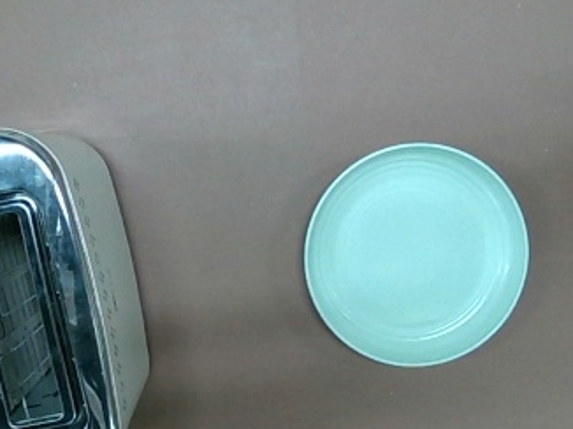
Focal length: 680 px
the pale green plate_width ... 19.8 centimetres
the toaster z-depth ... 43.0 centimetres
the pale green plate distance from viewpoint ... 61.1 centimetres
